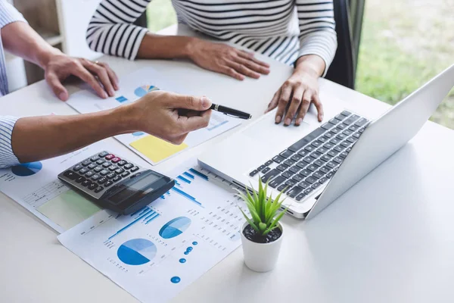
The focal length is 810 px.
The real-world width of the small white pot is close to 0.07 m.
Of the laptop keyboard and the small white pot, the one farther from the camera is the laptop keyboard.
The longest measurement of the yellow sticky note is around 0.09 m.
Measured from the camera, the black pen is 1.23 m away.
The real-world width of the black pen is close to 0.01 m.
